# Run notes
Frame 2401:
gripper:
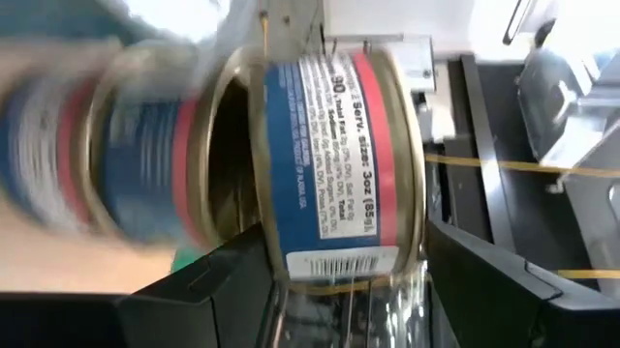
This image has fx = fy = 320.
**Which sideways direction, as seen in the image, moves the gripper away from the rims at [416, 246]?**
left

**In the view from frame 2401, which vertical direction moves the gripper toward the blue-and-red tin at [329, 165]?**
up

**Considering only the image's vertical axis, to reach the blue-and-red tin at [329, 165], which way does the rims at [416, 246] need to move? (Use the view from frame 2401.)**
up

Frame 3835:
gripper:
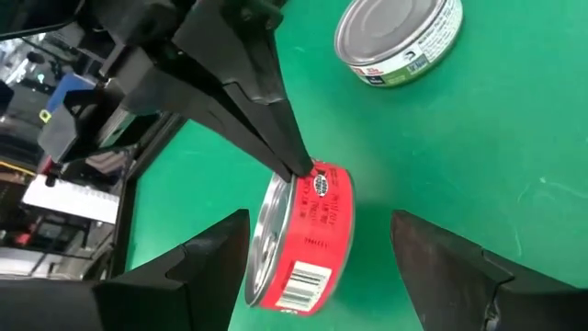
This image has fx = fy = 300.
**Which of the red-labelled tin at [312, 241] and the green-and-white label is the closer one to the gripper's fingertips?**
the red-labelled tin

